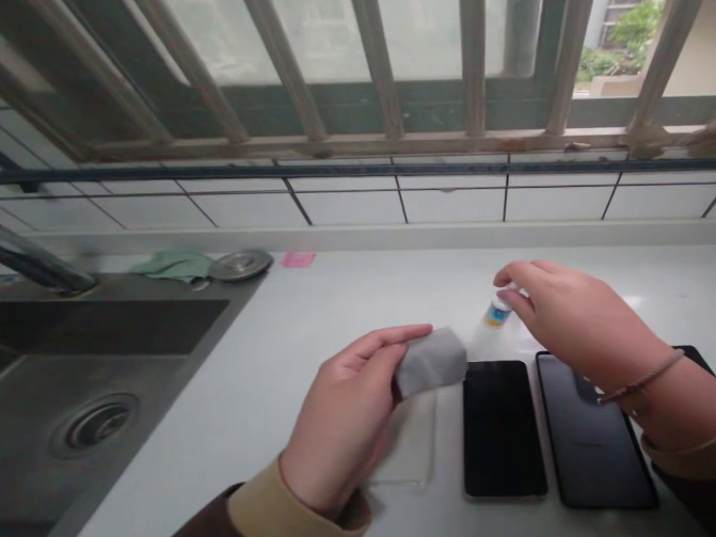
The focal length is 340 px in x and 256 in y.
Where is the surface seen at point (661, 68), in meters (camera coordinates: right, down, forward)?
(0.309, -0.280, 0.267)

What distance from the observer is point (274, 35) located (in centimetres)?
37.0

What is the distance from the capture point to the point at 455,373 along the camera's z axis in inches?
12.11

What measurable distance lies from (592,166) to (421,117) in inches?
10.34

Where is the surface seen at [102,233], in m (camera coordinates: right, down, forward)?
(-0.387, -0.078, 0.696)

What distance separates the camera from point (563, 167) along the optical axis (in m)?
0.371

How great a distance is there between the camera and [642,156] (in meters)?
0.330

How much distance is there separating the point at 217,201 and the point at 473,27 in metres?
0.445

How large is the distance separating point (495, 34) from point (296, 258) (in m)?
0.512

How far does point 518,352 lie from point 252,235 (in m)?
0.467

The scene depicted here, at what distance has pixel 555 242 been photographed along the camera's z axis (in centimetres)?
45.9

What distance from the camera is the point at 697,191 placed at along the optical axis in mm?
364

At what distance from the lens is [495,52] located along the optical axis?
41.1cm

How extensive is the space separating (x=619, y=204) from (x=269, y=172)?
19.52 inches

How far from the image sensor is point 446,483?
290 mm

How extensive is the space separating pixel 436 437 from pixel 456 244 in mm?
323

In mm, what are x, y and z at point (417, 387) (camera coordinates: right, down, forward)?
(53, 137, 303)

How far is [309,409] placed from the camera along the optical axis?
276 millimetres
